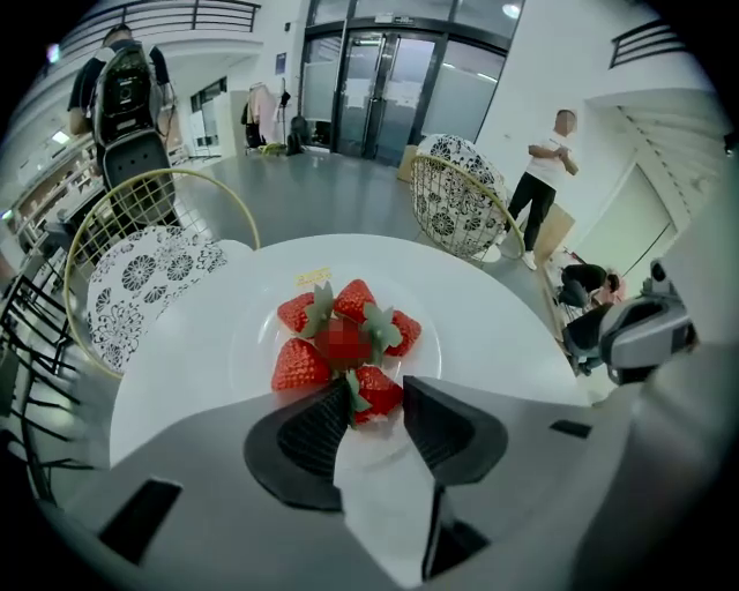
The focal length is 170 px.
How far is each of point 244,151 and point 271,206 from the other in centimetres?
305.3

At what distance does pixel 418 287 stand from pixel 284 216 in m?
1.738

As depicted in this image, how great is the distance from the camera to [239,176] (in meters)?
2.003

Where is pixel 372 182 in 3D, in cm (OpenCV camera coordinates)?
(1.3, -154.3, 218.8)

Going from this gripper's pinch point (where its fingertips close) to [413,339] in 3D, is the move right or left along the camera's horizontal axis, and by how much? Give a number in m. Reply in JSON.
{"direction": "right", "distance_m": 0.023}

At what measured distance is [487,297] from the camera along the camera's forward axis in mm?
189

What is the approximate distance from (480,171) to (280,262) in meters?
0.465

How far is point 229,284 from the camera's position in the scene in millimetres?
138

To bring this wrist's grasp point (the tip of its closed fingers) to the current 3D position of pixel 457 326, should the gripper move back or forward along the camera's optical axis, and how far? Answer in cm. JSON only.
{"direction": "forward", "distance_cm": 4.6}

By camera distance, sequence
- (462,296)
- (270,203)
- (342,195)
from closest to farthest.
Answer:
(462,296) → (270,203) → (342,195)

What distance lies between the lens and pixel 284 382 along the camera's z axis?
83mm

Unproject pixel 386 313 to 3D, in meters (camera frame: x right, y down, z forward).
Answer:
(0.009, 0.012, 0.110)

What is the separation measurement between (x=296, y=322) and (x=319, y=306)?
0.018 m

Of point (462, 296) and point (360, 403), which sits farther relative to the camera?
point (462, 296)

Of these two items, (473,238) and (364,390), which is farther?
(473,238)

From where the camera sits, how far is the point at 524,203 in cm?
147.6

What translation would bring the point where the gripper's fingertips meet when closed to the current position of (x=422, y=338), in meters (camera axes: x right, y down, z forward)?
(0.032, -0.018, 0.023)

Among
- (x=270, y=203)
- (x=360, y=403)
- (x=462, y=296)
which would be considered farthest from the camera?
(x=270, y=203)

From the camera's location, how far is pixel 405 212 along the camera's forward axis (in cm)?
182.4

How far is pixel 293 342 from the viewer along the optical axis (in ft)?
0.305

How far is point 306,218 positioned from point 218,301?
1.616 metres

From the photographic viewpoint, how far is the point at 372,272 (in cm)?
17.4

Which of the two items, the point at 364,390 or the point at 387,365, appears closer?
the point at 364,390

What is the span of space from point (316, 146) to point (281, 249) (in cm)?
418.4

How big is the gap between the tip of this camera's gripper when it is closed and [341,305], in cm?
5.4

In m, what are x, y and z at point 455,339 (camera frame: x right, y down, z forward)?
(0.076, 0.042, 0.146)

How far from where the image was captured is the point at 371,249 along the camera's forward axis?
20.0cm
